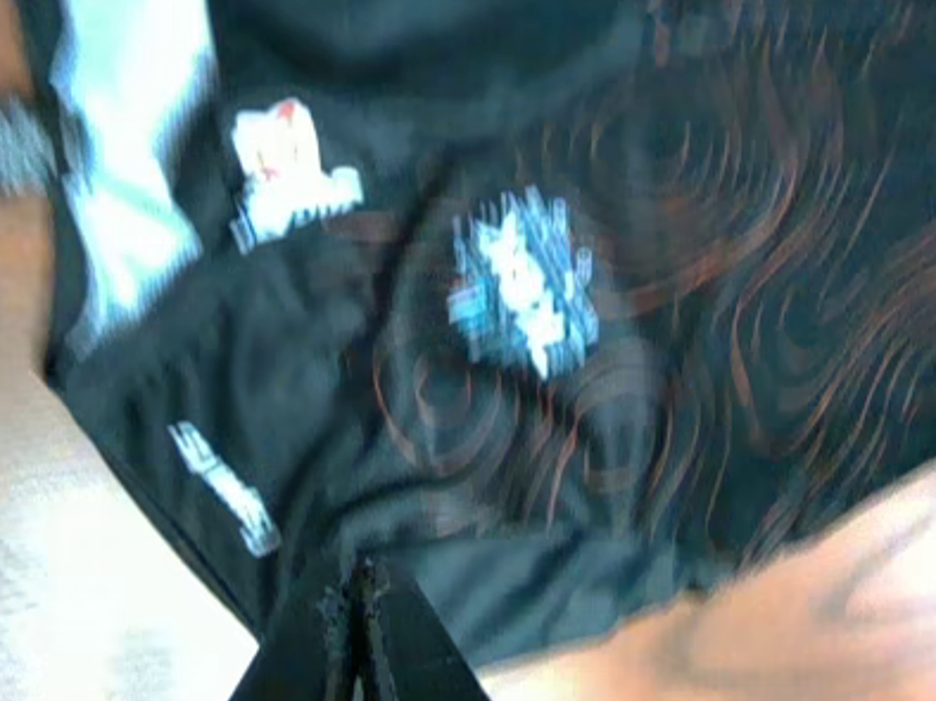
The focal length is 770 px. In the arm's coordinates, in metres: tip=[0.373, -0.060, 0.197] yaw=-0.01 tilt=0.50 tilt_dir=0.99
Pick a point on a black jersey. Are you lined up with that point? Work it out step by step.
Black jersey: at (644, 179)
Where the gripper would land: (200, 387)
Offset right in the picture ≈ 0.188 m
Offset up in the picture ≈ 0.087 m
Picture right, in the arm's axes = (cos(yaw), sin(yaw)) = (cos(-0.01), sin(-0.01)) = (1.000, -0.010)
Picture up, in the arm's axes = (-sin(yaw), cos(yaw)) = (0.010, 1.000)
Move = offset right × picture right + offset up × picture up = 0.188 × (1.000, -0.010) + 0.087 × (0.010, 1.000) = (0.189, 0.085) m
Target = tip + move = (0.373, -0.060) + (0.189, 0.085) = (0.562, 0.025) m
Length of the move = √(0.189² + 0.085²) = 0.207 m
Lined up (within 0.02 m)? 0.207 ≥ 0.02, so no
